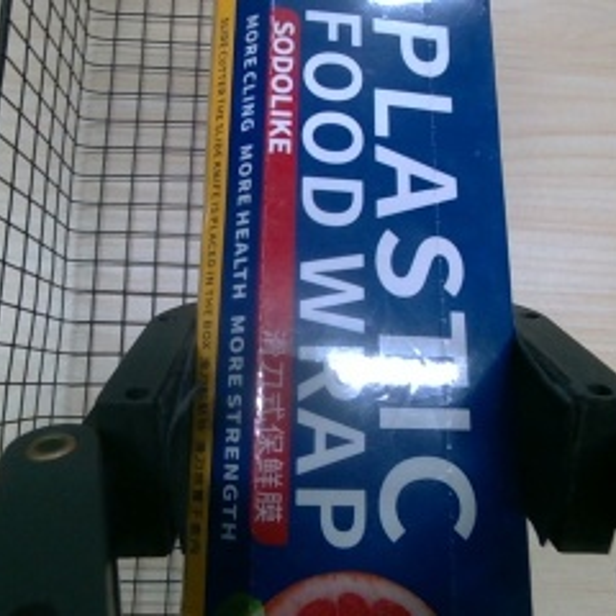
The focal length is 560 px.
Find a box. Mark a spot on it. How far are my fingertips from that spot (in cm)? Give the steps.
Where the fingertips would meet: pixel (340, 340), depth ≈ 11.2 cm
Box: pixel (355, 519), depth ≈ 7.8 cm
Ahead = object depth - fingertip depth = 7.8 - 11.2 = -3.4 cm
Right of the fingertips ≈ -0.1 cm
Down from the fingertips ≈ 2.3 cm
Total distance = √(ahead² + right² + down²) = √((-3.4)² + (-0.1)² + 2.3²) = 4.1 cm
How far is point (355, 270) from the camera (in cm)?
8.8
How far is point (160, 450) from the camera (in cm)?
7.1
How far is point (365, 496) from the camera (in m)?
0.08
